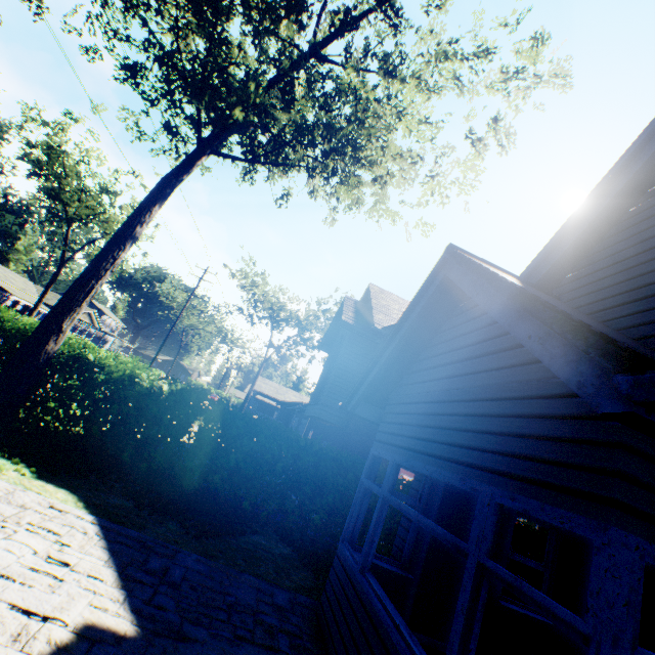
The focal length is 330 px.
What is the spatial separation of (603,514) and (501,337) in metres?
1.91

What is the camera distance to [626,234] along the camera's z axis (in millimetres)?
4008

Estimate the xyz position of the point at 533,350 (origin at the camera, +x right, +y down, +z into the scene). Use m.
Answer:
(1.38, 0.15, 2.19)

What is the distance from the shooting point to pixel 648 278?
138 inches

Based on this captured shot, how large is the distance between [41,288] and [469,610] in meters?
70.7

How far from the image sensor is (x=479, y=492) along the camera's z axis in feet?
9.35

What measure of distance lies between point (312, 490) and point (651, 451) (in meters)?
7.38

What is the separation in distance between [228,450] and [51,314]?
16.9 ft

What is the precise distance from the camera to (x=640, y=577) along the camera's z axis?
176 centimetres

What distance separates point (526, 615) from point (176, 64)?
574 inches

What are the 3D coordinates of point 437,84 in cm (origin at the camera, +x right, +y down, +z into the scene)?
(393, -869, 1170)

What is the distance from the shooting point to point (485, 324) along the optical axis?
3916 mm

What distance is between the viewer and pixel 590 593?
1.77 metres

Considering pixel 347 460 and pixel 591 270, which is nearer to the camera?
pixel 591 270

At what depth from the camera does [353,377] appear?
13.0m

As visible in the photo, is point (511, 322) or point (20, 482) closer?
point (511, 322)

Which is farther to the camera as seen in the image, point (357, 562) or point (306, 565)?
point (306, 565)

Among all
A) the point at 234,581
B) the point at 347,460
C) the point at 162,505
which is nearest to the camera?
the point at 234,581

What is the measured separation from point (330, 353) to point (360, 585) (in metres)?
13.0

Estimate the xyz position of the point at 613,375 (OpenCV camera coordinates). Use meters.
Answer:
(1.26, 0.21, 1.44)

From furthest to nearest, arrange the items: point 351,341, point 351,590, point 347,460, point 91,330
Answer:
point 91,330, point 351,341, point 347,460, point 351,590

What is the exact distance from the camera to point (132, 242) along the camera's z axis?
8.70m

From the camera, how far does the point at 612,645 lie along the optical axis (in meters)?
1.64
